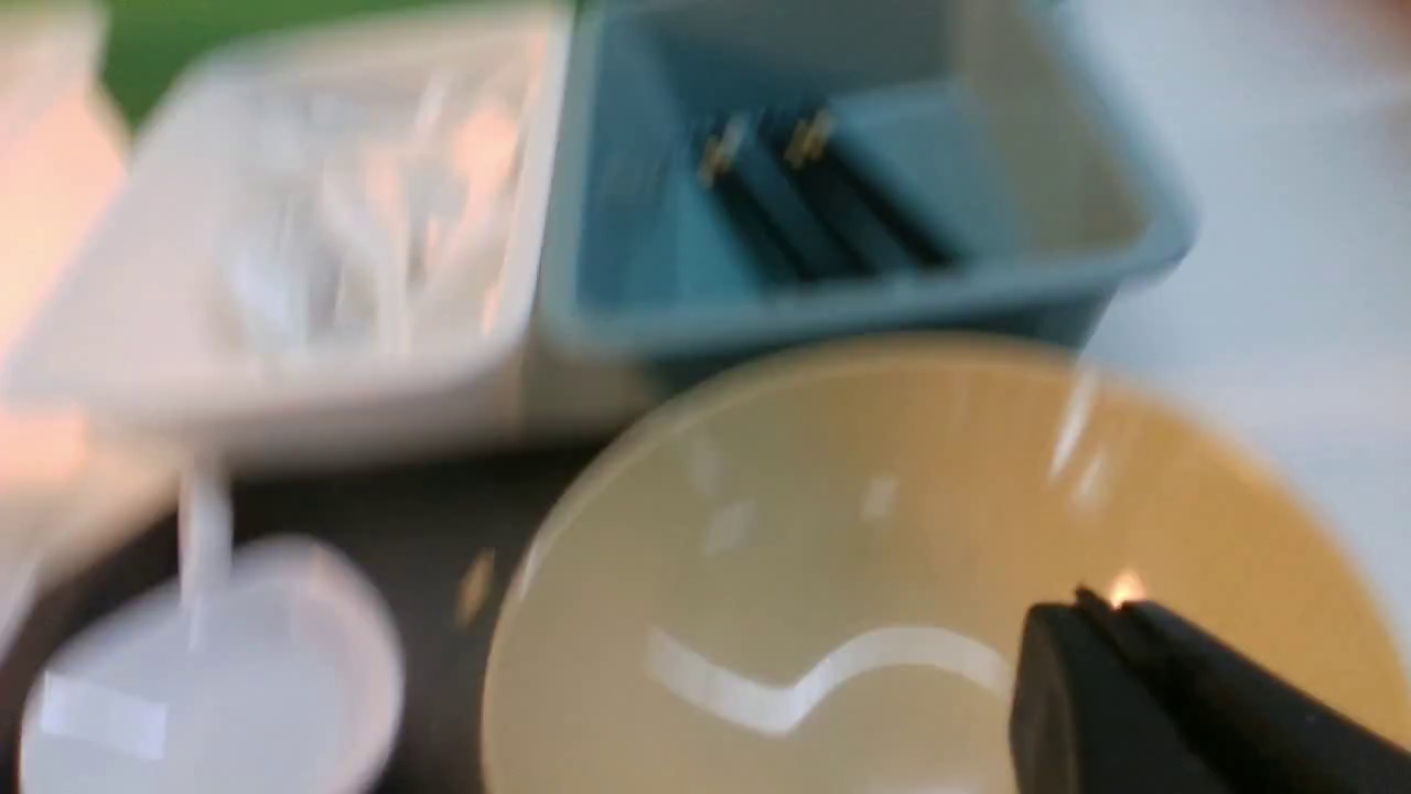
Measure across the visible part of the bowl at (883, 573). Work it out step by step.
Physical size ≈ 21.6 cm
Edges: (523, 565), (1354, 565)
Size in pixels = 1354 - 523 = 831 px
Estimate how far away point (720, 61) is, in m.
0.543
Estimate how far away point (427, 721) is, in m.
0.351
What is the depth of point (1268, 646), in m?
0.260
